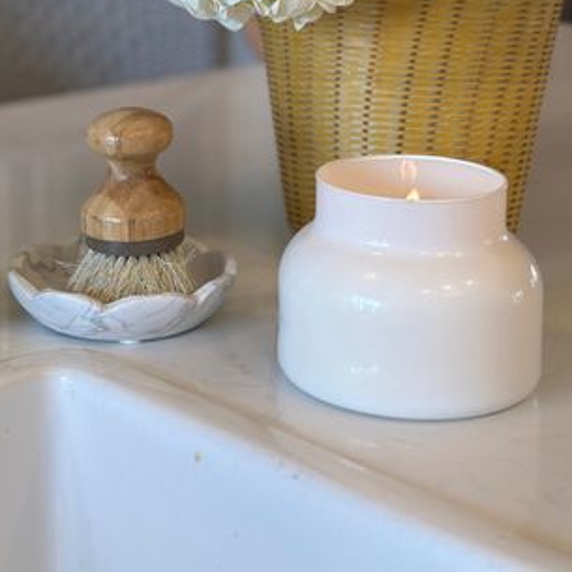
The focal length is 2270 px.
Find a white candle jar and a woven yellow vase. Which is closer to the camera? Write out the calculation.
White candle jar: at (411, 291), depth ≈ 97.7 cm
Woven yellow vase: at (419, 72), depth ≈ 115.8 cm
Comparison: 97.7 < 115.8
Closer to the camera: white candle jar
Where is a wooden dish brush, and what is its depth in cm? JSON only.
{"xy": [132, 214], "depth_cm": 108.5}
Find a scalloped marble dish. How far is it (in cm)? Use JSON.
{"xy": [124, 312], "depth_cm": 105.8}
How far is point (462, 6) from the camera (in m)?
1.148
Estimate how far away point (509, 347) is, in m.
0.992
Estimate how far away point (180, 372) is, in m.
1.043
